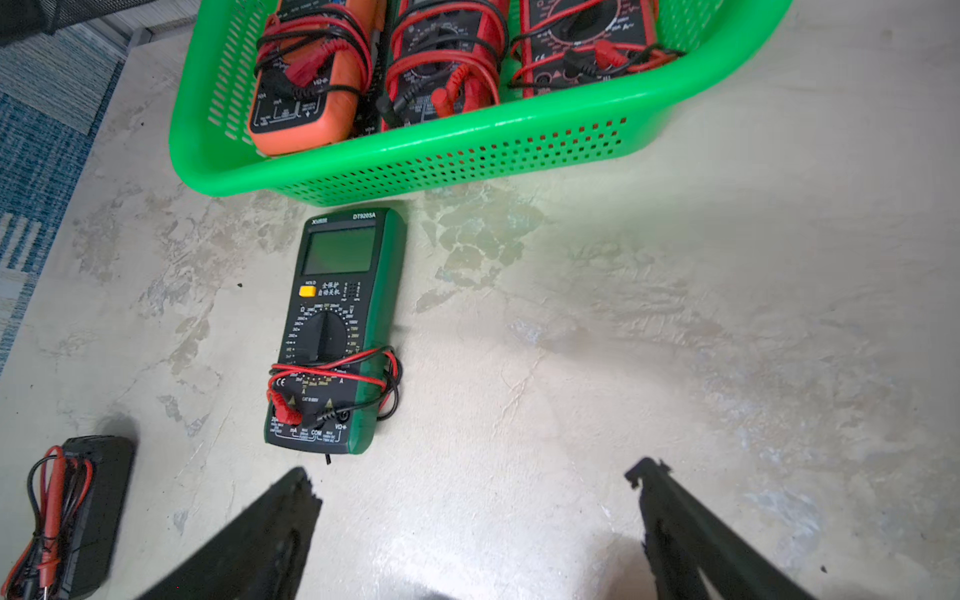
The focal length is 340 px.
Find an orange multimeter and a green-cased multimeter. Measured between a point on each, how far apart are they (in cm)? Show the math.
Orange multimeter: at (315, 46), depth ≈ 24.5 cm
Green-cased multimeter: at (351, 242), depth ≈ 26.7 cm
Gap across the image ≈ 13.1 cm
Depth gap = 26.7 - 24.5 = 2.2 cm
Total distance = √(gap across the image² + depth gap²) = √(13.1² + 2.2²) = 13.3 cm
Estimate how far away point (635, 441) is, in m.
0.200
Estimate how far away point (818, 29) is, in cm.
22.1
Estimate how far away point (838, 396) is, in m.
0.177
